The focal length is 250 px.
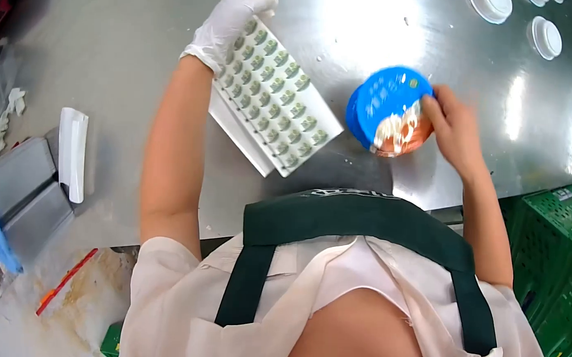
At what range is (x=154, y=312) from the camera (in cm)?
16.4

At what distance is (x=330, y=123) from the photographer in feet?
0.952

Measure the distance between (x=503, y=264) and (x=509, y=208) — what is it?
43.6 cm

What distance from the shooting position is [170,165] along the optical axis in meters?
0.262

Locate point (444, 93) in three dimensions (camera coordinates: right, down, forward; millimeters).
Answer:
(199, -116, 267)

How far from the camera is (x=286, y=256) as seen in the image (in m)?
0.216

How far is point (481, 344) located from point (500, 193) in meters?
0.494

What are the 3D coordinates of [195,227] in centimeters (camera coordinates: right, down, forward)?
(-12.3, 6.3, 32.1)

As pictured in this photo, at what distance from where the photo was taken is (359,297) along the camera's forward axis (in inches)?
6.59

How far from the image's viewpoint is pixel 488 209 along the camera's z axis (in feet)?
0.824

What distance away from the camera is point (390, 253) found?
8.36 inches

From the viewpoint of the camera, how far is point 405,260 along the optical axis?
0.207m

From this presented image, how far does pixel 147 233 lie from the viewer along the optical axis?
258 millimetres

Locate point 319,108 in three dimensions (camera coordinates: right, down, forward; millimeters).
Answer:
(38, -83, 290)
